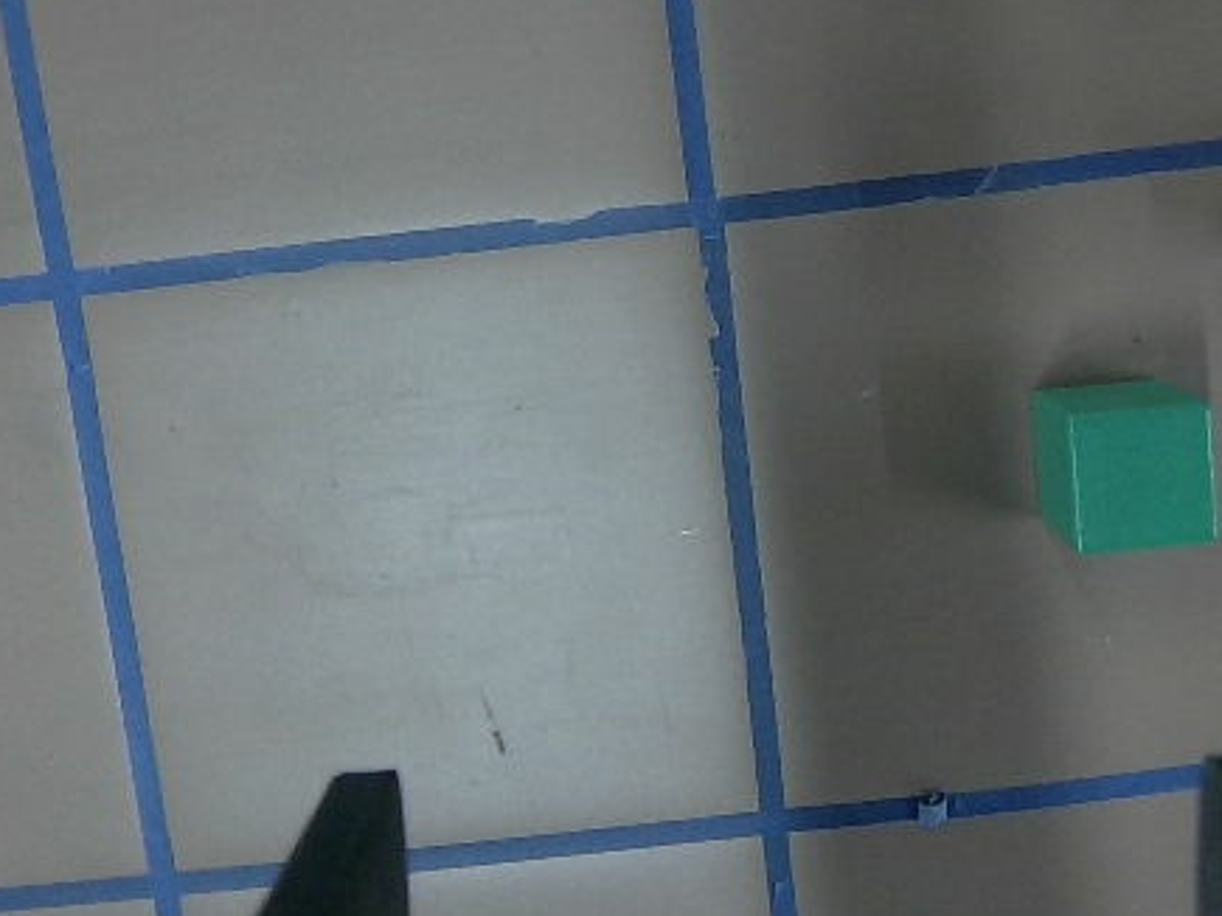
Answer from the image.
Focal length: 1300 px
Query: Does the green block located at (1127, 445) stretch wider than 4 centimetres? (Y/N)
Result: Y
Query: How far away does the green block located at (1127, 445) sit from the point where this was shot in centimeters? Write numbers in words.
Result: Forty-four centimetres
